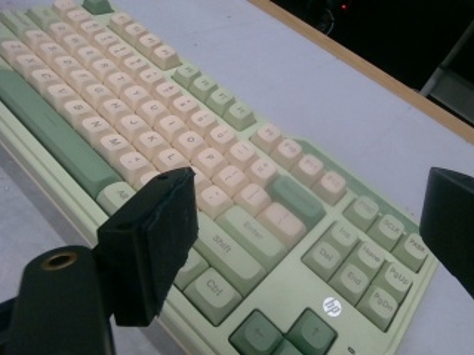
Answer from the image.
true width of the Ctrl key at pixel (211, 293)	2 centimetres.
